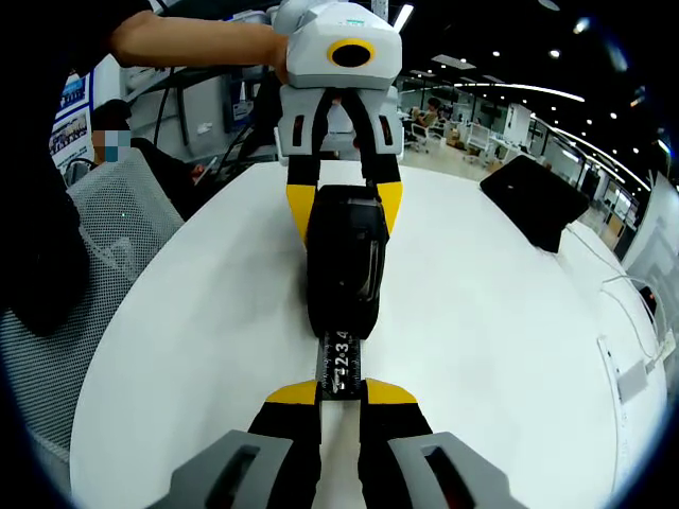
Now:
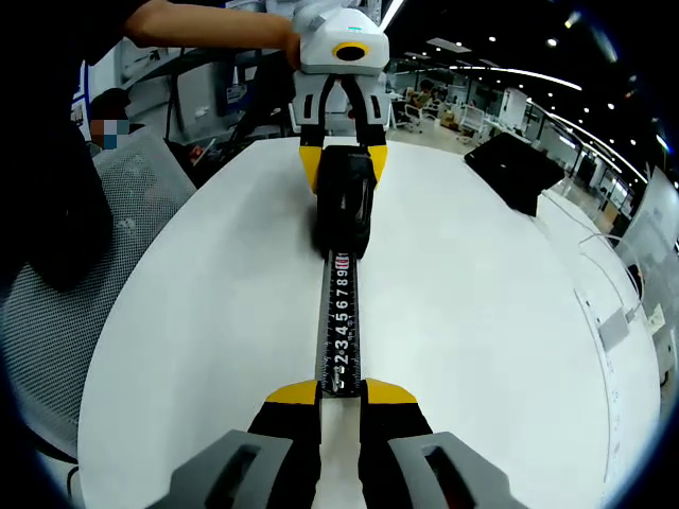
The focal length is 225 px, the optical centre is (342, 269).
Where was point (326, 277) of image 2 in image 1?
[321, 366]
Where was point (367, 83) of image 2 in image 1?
[374, 99]
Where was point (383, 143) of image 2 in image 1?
[397, 179]
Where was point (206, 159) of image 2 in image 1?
[209, 177]
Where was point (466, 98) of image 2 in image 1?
[471, 115]
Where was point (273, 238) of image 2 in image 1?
[259, 300]
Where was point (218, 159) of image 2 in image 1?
[222, 177]
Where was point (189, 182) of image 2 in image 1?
[176, 214]
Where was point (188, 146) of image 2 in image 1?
[189, 164]
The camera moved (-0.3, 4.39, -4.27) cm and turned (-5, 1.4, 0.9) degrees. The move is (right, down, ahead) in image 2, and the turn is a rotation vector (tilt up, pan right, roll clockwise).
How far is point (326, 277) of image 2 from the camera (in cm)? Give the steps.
Same point in image 1: (321, 366)
Lens distortion: too large to triangulate
Depth by eye ~ 18.0 cm
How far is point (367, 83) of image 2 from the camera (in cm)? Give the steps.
Same point in image 1: (374, 99)
Lens distortion: too large to triangulate
Depth by eye ~ 16.7 cm
